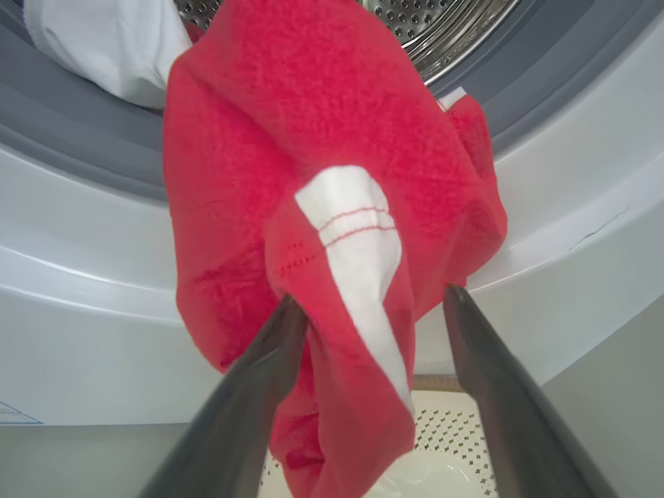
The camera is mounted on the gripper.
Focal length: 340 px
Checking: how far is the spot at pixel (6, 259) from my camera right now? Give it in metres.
Looks like 0.211 m.
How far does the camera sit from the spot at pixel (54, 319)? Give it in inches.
9.1 in from the camera.
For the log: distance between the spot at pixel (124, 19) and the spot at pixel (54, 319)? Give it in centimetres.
About 18.5 cm, straight-line.
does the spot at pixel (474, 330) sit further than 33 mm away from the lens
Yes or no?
yes
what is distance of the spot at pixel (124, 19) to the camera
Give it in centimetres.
The camera is 19.7 cm from the spot at pixel (124, 19).
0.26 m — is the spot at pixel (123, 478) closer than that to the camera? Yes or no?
no
